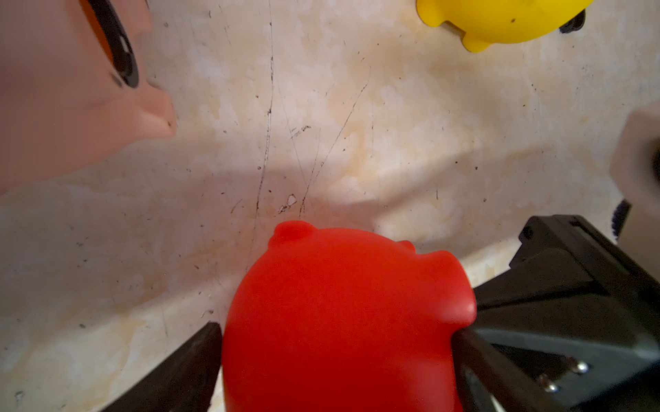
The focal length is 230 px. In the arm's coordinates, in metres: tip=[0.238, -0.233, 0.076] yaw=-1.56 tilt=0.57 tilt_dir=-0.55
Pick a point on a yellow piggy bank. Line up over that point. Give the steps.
Yellow piggy bank: at (491, 22)
Going straight down, the gripper lands at: (333, 334)
Error right in the image ≈ 0.125 m
Error up in the image ≈ 0.167 m
Image right, in the arm's axes = (cos(yaw), sin(yaw)) = (cos(-1.56), sin(-1.56)) = (0.011, -1.000)
Image up, in the arm's axes = (-sin(yaw), cos(yaw)) = (1.000, 0.011)
Move = error right · image right + error up · image up = 0.125 · (0.011, -1.000) + 0.167 · (1.000, 0.011) = (0.168, -0.123) m
Goal = tip + move = (0.238, -0.233) + (0.168, -0.123) = (0.406, -0.356) m
Distance to move = √(0.168² + (-0.123)²) = 0.208 m
Lined up to begin with (within 0.02 m)? 0.208 ≥ 0.02, so no
